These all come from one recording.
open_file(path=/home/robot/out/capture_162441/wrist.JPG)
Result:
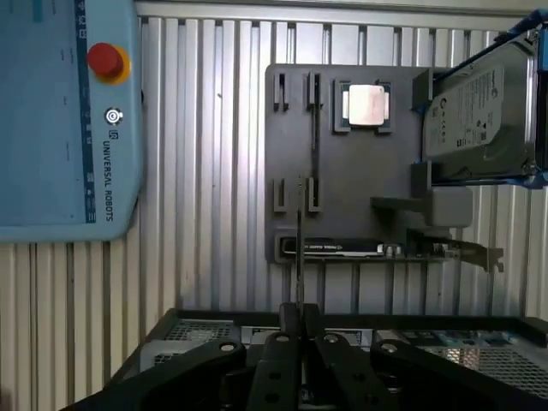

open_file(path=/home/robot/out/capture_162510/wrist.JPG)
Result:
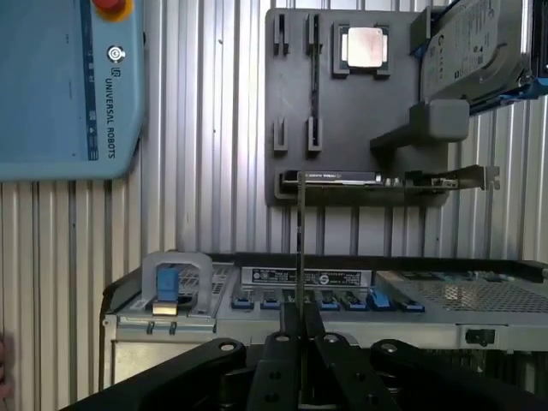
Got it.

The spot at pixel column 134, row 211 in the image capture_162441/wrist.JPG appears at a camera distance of 15 inches.
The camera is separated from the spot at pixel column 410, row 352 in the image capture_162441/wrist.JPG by 4 inches.
